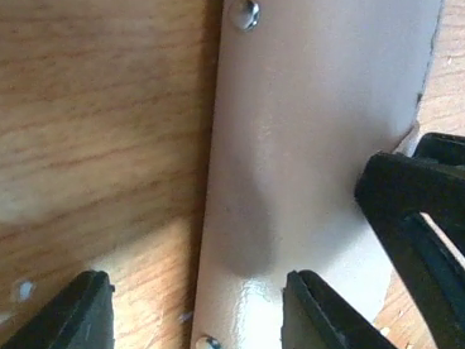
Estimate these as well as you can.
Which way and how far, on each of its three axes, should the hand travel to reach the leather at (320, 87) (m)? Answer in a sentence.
From the current fingertip position, the leather at (320, 87) is reached by moving 0.026 meters to the right, 0.034 meters up and 0.026 meters forward.

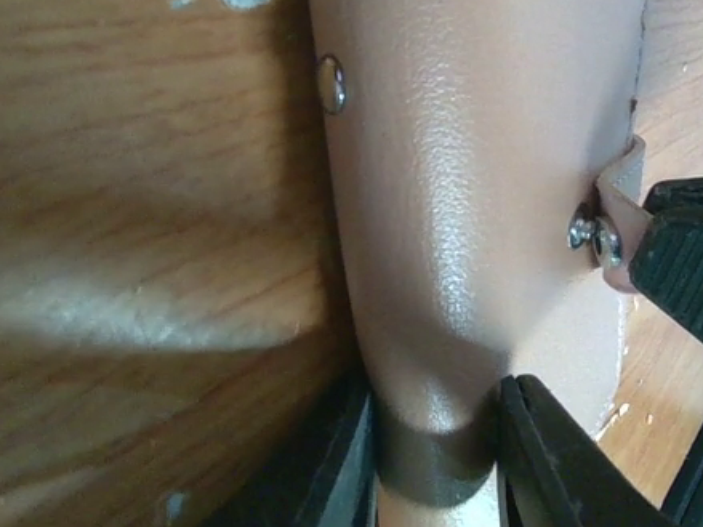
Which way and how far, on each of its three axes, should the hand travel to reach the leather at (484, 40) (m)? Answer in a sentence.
From the current fingertip position, the leather at (484, 40) is reached by moving 0.006 meters to the right, 0.055 meters up and 0.009 meters forward.

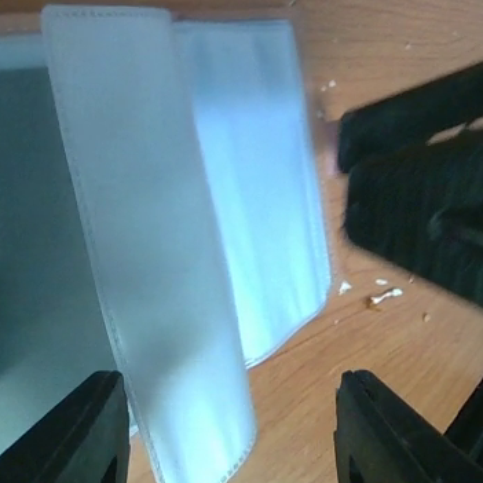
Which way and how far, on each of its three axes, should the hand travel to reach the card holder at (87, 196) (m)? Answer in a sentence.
From the current fingertip position, the card holder at (87, 196) is reached by moving 0.027 meters to the left, 0.031 meters up and 0.021 meters forward.

